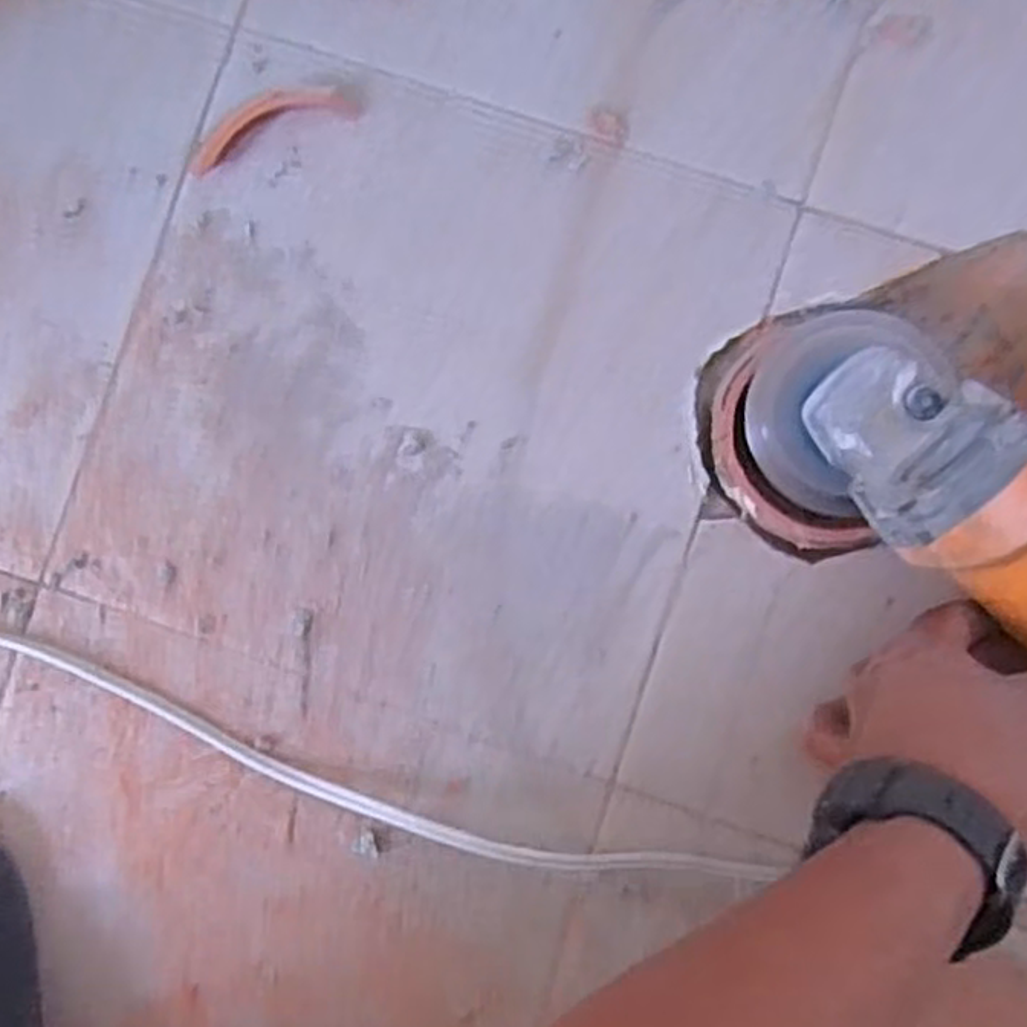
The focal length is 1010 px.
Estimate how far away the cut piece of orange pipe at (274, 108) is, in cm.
50.0
